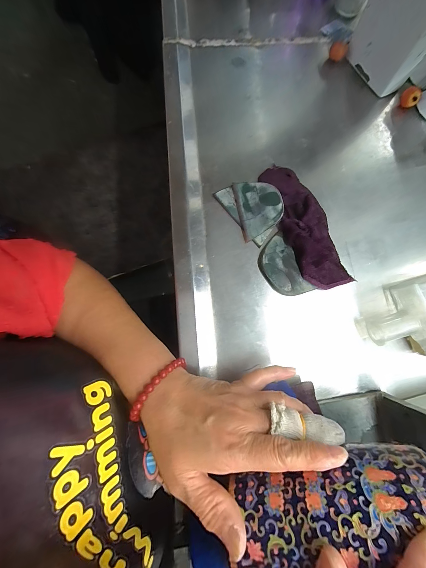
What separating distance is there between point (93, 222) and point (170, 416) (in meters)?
0.986

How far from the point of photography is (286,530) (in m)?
0.176

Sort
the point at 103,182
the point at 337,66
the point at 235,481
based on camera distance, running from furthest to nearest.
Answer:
the point at 103,182 > the point at 337,66 > the point at 235,481

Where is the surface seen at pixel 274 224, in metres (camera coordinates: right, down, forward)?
(0.084, -0.082, 0.308)

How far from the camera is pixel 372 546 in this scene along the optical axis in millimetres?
157

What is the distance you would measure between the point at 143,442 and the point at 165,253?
0.757 metres

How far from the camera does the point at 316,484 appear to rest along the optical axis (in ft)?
0.597

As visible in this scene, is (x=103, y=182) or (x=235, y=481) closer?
(x=235, y=481)

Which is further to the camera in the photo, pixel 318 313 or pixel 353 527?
pixel 318 313

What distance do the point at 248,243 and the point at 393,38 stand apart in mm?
364

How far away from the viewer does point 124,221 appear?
1.005 meters

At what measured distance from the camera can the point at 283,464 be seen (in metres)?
0.181

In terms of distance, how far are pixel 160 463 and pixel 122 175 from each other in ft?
3.340

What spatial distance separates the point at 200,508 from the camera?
0.185 metres

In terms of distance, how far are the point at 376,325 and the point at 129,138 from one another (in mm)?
1166

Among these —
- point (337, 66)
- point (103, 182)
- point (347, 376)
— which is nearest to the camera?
point (347, 376)

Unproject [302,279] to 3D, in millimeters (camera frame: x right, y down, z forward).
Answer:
(118, -9, 304)

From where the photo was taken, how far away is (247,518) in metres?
0.187

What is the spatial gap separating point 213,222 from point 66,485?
11.16 inches

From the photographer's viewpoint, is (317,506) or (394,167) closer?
(317,506)

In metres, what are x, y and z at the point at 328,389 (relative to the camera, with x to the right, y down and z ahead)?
(0.142, 0.124, 0.293)

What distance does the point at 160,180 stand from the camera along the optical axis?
91.9 centimetres

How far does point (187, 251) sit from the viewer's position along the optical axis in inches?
12.54
